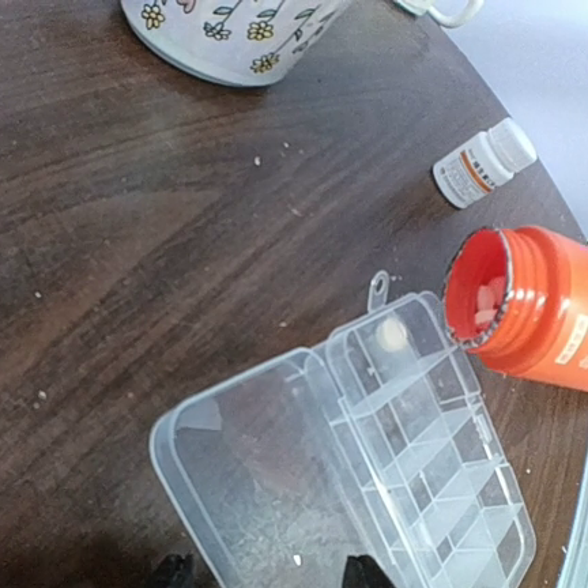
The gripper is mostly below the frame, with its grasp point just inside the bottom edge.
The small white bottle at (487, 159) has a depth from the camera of 22 cm.
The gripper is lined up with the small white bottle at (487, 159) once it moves 12 cm to the right and 9 cm up.
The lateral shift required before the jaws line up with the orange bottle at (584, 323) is 10 cm to the right.
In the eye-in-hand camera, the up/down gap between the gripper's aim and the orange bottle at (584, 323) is 4 cm up.
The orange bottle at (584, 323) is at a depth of 12 cm.
